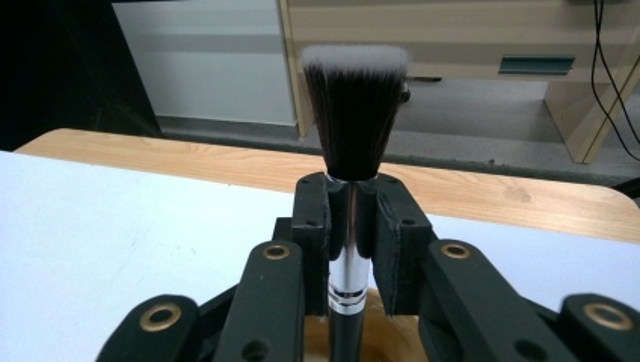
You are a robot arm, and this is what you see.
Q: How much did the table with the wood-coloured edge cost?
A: The photo doesn't show what the table cost, so I can't tell.
Q: Tell me how far it is between the makeup brush at pixel (352, 113) and the spot at (162, 106). A rough figure will do. Spell it out.
A: six feet
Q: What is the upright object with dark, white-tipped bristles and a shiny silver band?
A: A makeup brush
Q: For this image, determine the depth of the spot at (242, 56). A rough figure will do. Spell it out.
A: five feet
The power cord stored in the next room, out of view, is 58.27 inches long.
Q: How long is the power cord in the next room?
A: The power cord in the next room is 58.27 inches long.
Q: Can you estimate how far the spot at (464, 184) is from the spot at (242, 56)? A rough figure will do. Spell it out.
A: four feet
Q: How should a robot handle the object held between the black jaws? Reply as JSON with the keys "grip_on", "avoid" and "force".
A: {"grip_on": "the rigid part below the bristles", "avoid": "squashing the bristles", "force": "gentle but firm"}
